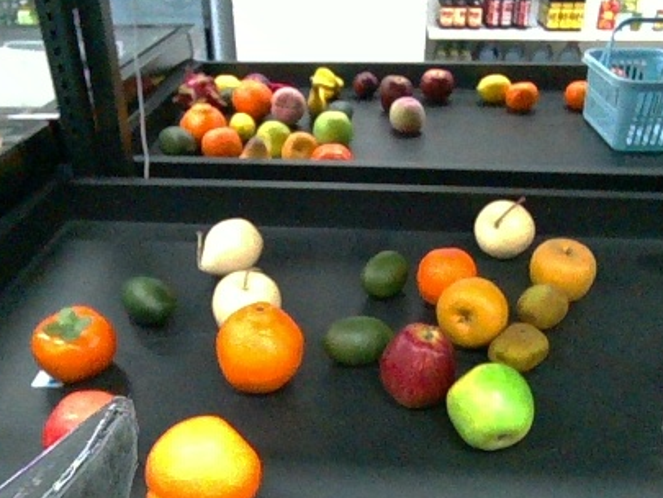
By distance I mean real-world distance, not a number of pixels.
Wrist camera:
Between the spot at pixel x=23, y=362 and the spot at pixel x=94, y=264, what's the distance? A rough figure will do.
23 cm
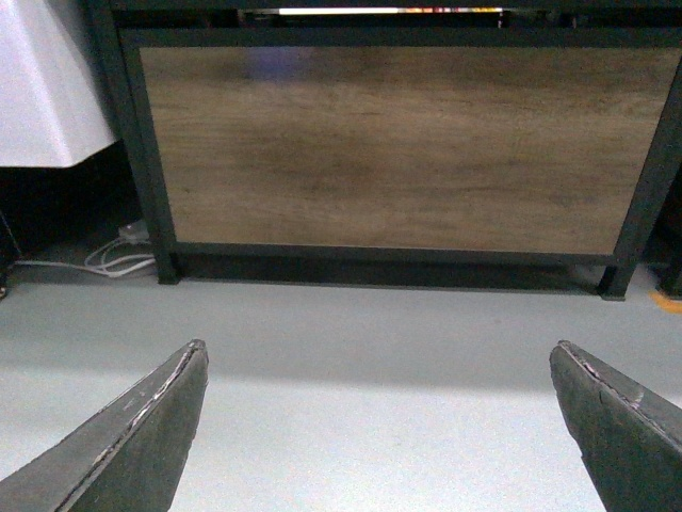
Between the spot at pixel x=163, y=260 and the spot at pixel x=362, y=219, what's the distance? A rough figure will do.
49 cm
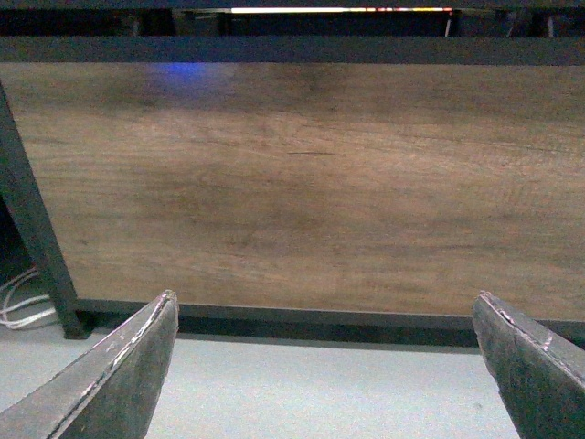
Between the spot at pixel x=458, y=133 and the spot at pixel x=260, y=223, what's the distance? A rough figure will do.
30 cm
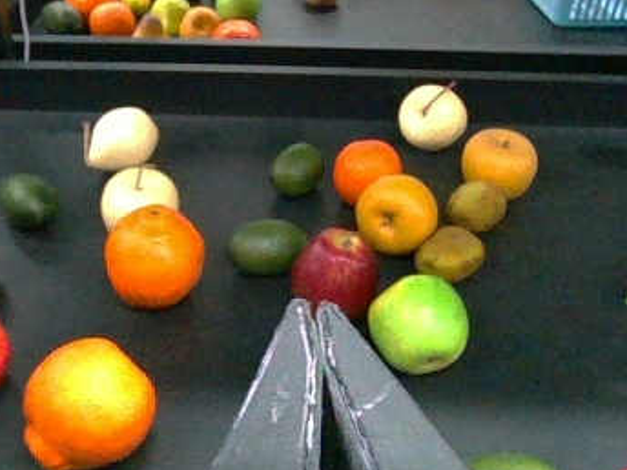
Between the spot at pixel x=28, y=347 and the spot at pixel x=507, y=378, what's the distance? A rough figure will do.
43 cm
